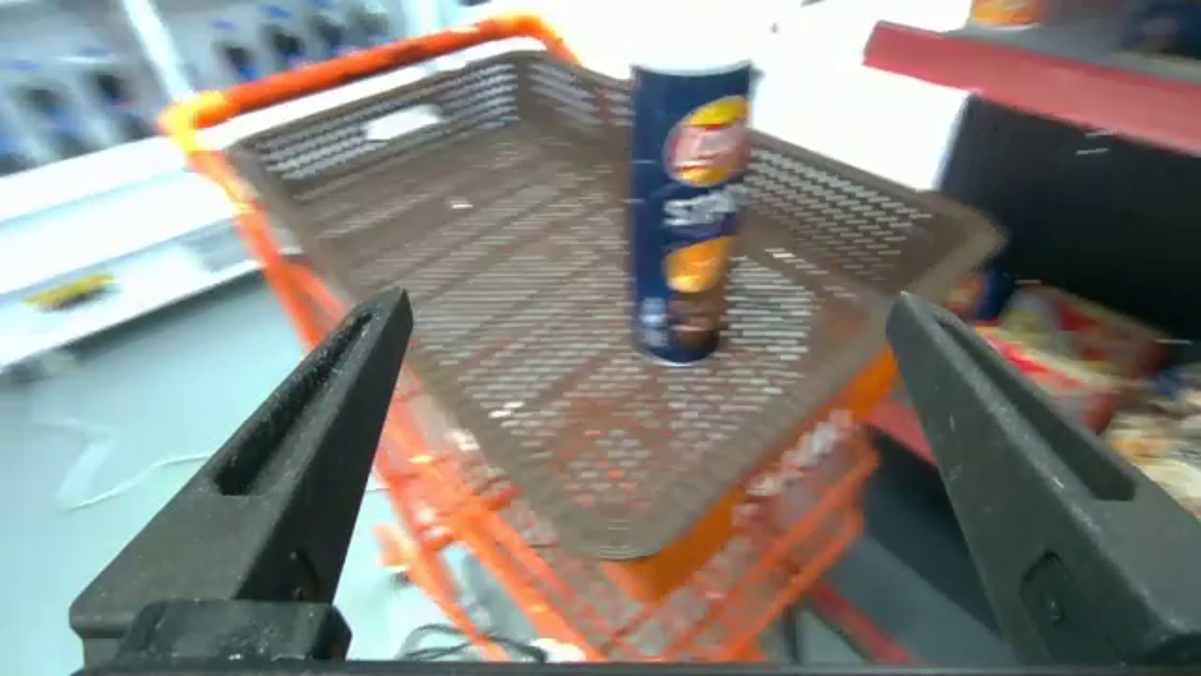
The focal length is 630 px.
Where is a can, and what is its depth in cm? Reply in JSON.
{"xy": [689, 143], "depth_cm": 30.9}
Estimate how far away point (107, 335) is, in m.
1.685
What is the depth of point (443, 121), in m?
0.651
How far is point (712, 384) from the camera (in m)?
0.416
